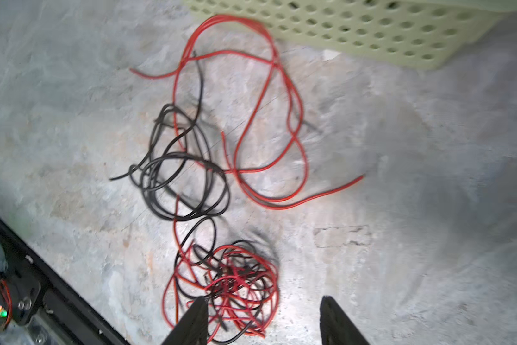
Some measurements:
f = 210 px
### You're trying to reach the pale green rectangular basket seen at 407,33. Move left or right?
right

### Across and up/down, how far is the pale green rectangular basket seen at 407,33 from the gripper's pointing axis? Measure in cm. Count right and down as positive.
(11.8, -11.5)

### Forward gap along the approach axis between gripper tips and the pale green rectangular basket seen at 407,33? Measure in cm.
14.6

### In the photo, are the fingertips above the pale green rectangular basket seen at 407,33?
no

